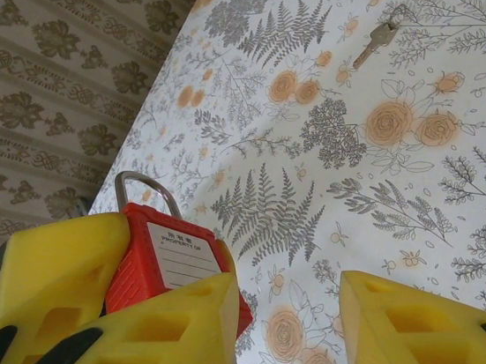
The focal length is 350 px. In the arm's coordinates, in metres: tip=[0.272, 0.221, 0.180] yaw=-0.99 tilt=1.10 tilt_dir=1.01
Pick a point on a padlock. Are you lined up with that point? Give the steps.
Padlock: pixel (163, 264)
Going straight down, the gripper lands at: (462, 317)
Gap right in the image ~ -0.032 m
Gap up in the image ~ 0.008 m
Image right, in the arm's axes = (cos(yaw), sin(yaw)) = (cos(-0.99), sin(-0.99)) = (0.549, -0.836)
Image up, in the arm's axes = (-sin(yaw), cos(yaw)) = (0.836, 0.549)
Move = gap right * image right + gap up * image up = -0.032 * (0.549, -0.836) + 0.008 * (0.836, 0.549) = (-0.011, 0.031) m
Goal = tip + move = (0.272, 0.221) + (-0.011, 0.031) = (0.261, 0.252) m
Length of the move = sqrt((-0.011)**2 + 0.031**2) = 0.033 m
Lined up (within 0.02 m)? 0.033 >= 0.02, so no
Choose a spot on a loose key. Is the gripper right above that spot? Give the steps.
Loose key: pixel (379, 33)
Going straight down, the gripper lands at: (462, 317)
Gap right in the image ~ -0.009 m
Gap up in the image ~ 0.243 m
Image right, in the arm's axes = (cos(yaw), sin(yaw)) = (cos(-0.99), sin(-0.99)) = (0.549, -0.836)
Image up, in the arm's axes = (-sin(yaw), cos(yaw)) = (0.836, 0.549)
Move = gap right * image right + gap up * image up = -0.009 * (0.549, -0.836) + 0.243 * (0.836, 0.549) = (0.198, 0.141) m
Goal = tip + move = (0.272, 0.221) + (0.198, 0.141) = (0.470, 0.362) m
Length of the move = sqrt(0.198**2 + 0.141**2) = 0.243 m
Lined up (within 0.02 m)? 0.243 >= 0.02, so no
